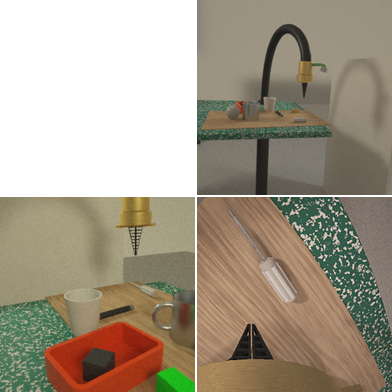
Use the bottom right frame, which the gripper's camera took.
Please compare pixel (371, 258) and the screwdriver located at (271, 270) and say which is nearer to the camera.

The screwdriver located at (271, 270) is nearer the lens.

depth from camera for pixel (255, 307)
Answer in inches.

It's roughly 11.0 inches from the lens.

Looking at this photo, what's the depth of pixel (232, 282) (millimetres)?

About 257 millimetres.

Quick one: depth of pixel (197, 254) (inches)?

Estimated at 9.0 inches.

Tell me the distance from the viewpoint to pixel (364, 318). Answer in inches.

Around 13.7 inches.

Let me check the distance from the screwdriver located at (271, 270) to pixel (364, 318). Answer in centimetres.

Around 20.5 centimetres.

